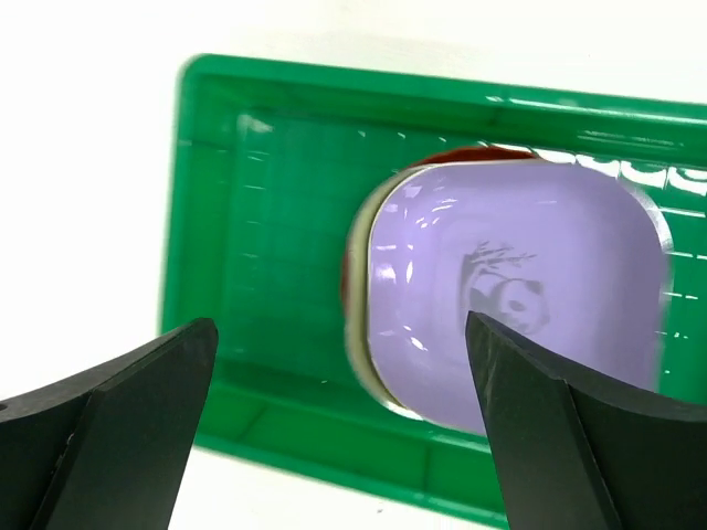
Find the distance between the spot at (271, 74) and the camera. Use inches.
10 in
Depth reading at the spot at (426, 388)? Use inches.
10 in
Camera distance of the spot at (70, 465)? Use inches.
3 in
